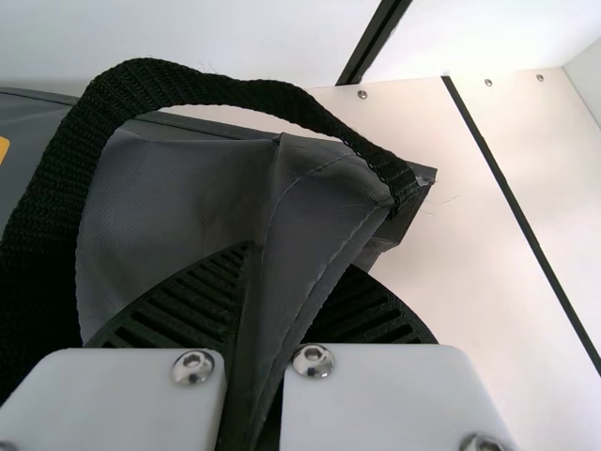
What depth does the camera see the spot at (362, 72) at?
0.494 m
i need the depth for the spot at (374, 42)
0.446 m
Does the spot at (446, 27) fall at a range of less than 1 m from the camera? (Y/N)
Y
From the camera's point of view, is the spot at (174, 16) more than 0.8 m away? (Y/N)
N
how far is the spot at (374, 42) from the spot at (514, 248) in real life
0.330 m
